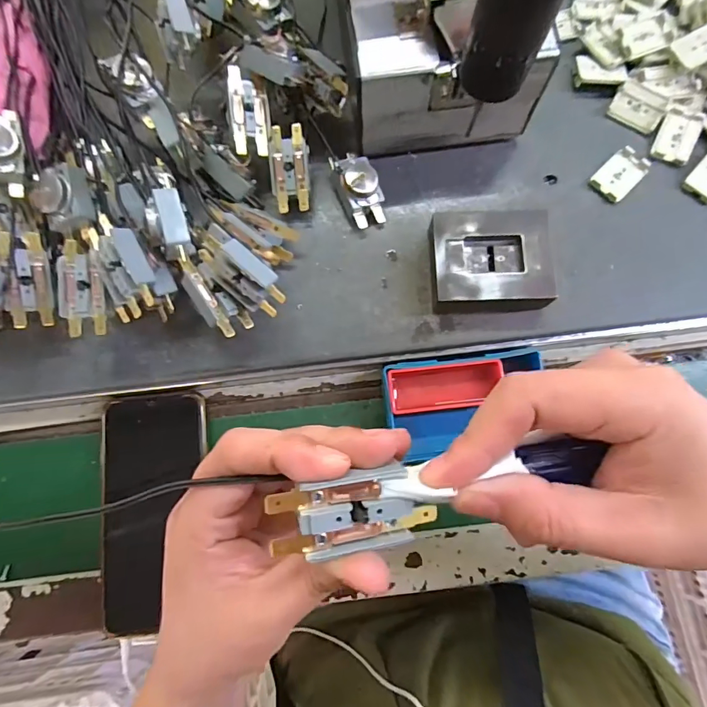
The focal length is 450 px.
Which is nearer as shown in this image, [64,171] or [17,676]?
[64,171]

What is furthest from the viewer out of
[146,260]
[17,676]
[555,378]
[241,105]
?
[17,676]

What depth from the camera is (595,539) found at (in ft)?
0.457

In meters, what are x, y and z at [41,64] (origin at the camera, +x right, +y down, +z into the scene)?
(-0.208, -0.192, 0.296)

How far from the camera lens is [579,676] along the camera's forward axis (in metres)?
0.300

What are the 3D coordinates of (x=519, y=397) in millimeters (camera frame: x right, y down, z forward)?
(53, 14, 141)

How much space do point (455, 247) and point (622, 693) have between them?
12.46 inches

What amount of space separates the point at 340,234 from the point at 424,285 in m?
0.075

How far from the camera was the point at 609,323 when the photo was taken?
1.076 feet

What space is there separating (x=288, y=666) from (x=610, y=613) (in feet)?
0.979

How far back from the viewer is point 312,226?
0.343 m

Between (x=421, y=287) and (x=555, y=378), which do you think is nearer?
(x=555, y=378)

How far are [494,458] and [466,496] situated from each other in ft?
0.052

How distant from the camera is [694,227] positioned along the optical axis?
1.088 ft

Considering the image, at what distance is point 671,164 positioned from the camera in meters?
0.336

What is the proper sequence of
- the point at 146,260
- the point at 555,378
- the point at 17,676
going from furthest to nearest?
the point at 17,676
the point at 146,260
the point at 555,378

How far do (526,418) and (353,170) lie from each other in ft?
0.781

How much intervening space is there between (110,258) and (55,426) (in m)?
0.158

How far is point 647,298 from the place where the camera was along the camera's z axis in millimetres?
331

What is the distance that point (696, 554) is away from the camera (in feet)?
0.449

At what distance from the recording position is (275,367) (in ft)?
1.067

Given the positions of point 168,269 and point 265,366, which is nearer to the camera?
point 168,269

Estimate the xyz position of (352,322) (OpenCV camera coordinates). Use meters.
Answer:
(-0.001, -0.023, 0.324)
